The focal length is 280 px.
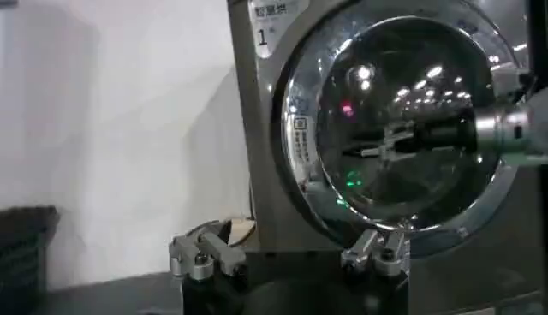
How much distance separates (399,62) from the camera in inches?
24.04

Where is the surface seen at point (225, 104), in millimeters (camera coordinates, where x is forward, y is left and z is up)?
(1321, 230, 263)

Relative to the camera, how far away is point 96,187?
4.239 ft

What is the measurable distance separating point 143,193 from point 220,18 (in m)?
0.897

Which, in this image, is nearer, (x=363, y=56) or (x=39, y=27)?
(x=363, y=56)

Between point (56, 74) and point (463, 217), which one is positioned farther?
point (56, 74)

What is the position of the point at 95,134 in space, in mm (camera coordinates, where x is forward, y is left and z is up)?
(1299, 830, 122)

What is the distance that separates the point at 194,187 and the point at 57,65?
852mm

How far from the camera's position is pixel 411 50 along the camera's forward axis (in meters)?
0.602

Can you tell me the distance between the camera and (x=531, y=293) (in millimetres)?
644

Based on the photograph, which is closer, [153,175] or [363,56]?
[363,56]

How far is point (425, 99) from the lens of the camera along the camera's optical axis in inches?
23.87

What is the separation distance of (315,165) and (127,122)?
42.14 inches

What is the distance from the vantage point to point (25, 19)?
4.246ft

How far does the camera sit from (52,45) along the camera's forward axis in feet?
4.262

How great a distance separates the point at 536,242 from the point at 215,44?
133.3 cm

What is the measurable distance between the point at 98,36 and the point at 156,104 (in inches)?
16.40

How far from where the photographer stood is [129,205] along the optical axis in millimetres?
1292

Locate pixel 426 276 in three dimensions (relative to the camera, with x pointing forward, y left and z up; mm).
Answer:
(638, -346, -263)

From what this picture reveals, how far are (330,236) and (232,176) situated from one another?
0.799 metres

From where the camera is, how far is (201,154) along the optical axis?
1313mm
